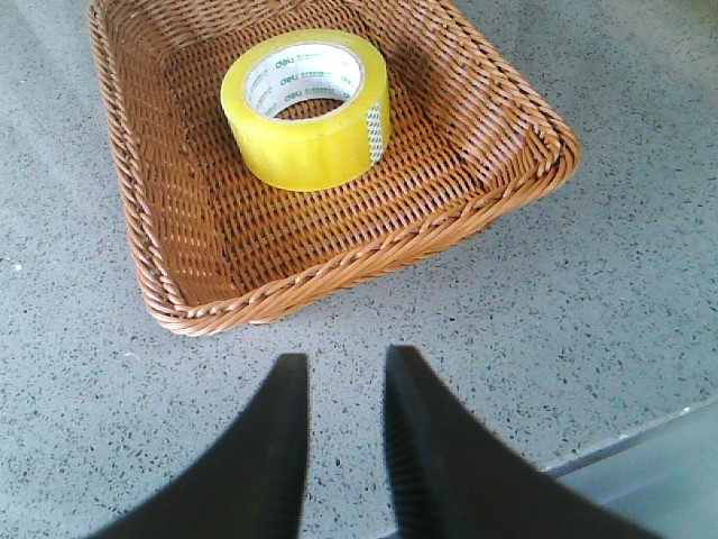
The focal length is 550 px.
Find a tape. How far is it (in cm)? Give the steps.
Pixel: (312, 154)
Edges: (227, 116), (389, 104)
Apparent size = √((389 − 227)² + (116 − 104)²) = 162 px
Actual size ≈ 10.1 cm
Distance = focal length × actual size / apparent size = 550 × 10.1 / 162 = 34.3 cm
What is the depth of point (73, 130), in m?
0.436
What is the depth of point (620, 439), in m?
0.271
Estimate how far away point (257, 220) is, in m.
0.353
